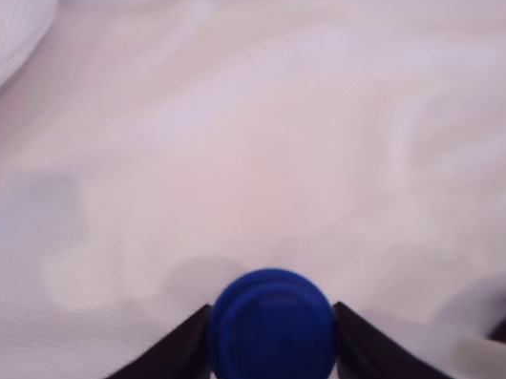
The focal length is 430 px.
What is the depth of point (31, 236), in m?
0.17
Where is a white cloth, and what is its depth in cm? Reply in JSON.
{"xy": [261, 151], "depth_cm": 18.9}
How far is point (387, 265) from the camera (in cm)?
19.1
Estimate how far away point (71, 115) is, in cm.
17.8
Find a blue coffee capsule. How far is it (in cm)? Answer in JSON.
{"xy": [271, 336], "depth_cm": 10.9}
